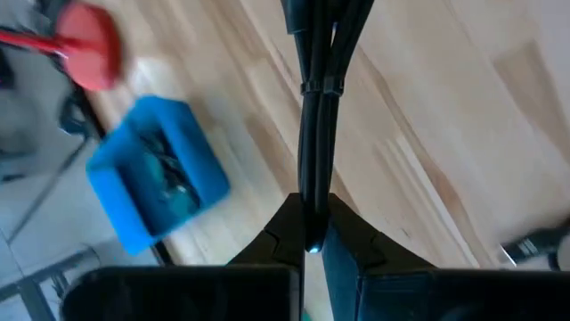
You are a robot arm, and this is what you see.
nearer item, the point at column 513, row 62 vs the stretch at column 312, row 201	the stretch at column 312, row 201
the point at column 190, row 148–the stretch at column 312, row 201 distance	0.35 metres
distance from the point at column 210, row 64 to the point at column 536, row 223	0.42 metres
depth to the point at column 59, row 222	3.06 metres
